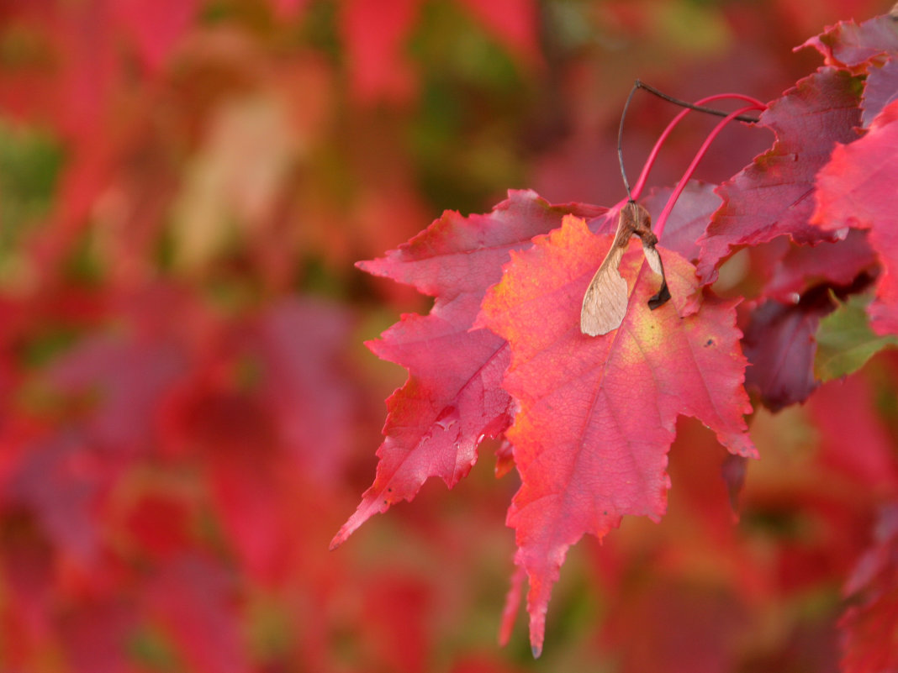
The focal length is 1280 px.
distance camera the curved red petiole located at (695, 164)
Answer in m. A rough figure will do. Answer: About 0.23 m.
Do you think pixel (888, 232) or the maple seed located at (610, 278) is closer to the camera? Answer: Pixel (888, 232).
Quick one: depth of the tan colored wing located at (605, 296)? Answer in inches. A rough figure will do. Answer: About 9 in.
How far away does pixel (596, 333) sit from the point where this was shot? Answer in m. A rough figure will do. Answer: About 0.22 m.
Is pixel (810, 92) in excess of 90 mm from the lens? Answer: Yep.
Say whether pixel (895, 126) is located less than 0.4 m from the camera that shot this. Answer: Yep.
